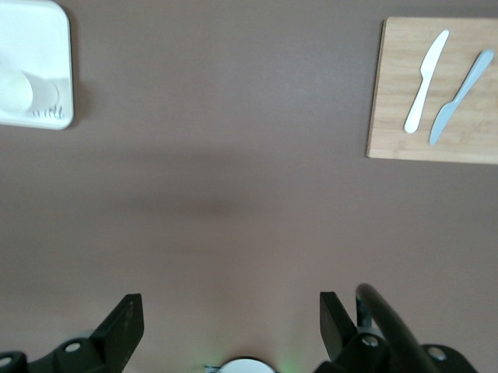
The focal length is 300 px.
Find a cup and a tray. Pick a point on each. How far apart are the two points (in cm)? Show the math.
Cup: at (16, 88), depth ≈ 51.1 cm
Tray: at (47, 47), depth ≈ 54.8 cm
Gap in the image plane ≈ 9.2 cm
Depth gap = 54.8 − 51.1 = 3.7 cm
Total distance = √(gap in the image plane² + depth gap²) = √(9.2² + 3.7²) = 9.9 cm
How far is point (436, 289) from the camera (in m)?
0.626
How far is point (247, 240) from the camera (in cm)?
62.2
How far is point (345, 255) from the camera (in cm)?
61.9
